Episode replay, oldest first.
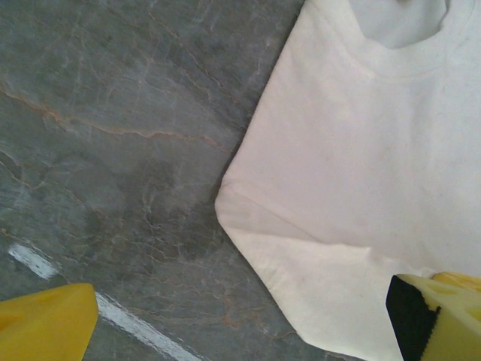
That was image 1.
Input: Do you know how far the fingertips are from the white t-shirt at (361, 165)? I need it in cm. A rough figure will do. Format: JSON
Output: {"estimate_cm": 17}
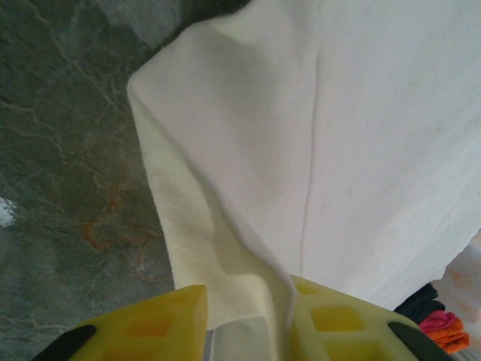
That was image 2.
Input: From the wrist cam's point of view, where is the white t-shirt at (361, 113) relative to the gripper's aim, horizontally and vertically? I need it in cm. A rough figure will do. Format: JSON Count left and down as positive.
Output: {"left_cm": -5, "down_cm": -4}
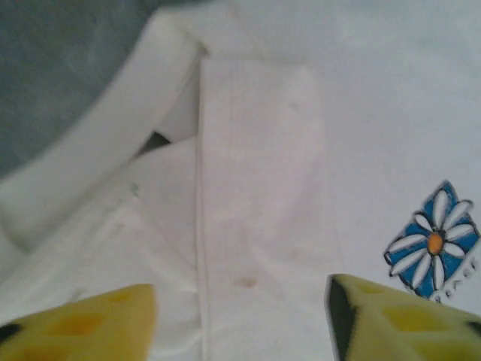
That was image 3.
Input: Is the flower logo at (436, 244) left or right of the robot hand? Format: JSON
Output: {"estimate": "right"}
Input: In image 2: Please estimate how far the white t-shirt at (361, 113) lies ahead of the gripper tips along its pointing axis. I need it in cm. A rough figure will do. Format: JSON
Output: {"estimate_cm": 5}
